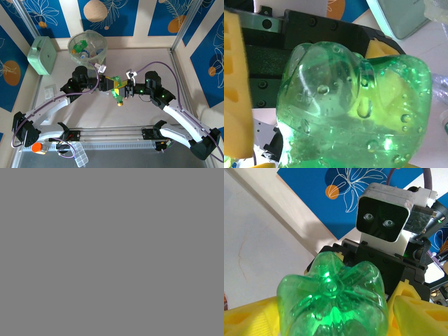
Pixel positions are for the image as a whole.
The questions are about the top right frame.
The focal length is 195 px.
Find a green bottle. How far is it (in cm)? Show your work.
Position in the image: (353, 147)
Edges: (280, 130), (422, 139)
Apparent size = √((422 - 280)² + (139 - 130)²) = 142 px
Real size ≈ 4.6 cm
Depth = focal length · real size / apparent size = 195 · 4.6 / 142 = 6.3 cm
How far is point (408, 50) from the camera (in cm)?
62.6
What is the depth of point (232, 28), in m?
0.080
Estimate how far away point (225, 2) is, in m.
0.158
